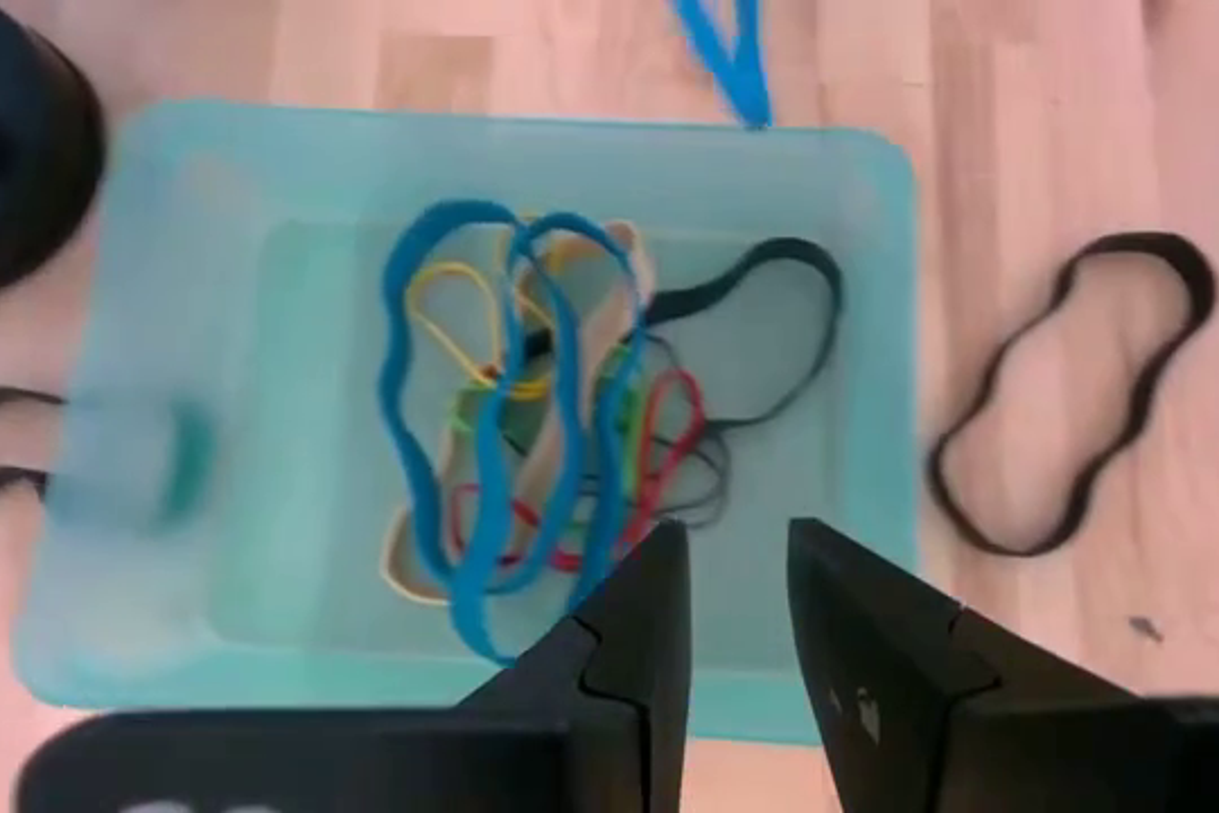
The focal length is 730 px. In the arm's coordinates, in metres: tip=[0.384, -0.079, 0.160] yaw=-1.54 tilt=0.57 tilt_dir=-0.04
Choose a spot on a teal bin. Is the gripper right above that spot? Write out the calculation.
Teal bin: at (211, 597)
Going straight down, the gripper lands at: (676, 564)
Gap right in the picture ≈ -0.170 m
Gap up in the picture ≈ -0.012 m
Picture right, in the arm's axes = (cos(yaw), sin(yaw)) = (cos(-1.54), sin(-1.54)) = (0.031, -1.000)
Picture up, in the arm's axes = (-sin(yaw), cos(yaw)) = (1.000, 0.031)
Move = gap right × picture right + gap up × picture up = -0.170 × (0.031, -1.000) + (-0.012) × (1.000, 0.031) = (-0.017, 0.170) m
Target = tip + move = (0.384, -0.079) + (-0.017, 0.170) = (0.367, 0.091) m
Length of the move = √((-0.017)² + 0.170²) = 0.171 m
Lined up (within 0.02 m)? 0.171 ≥ 0.02, so no
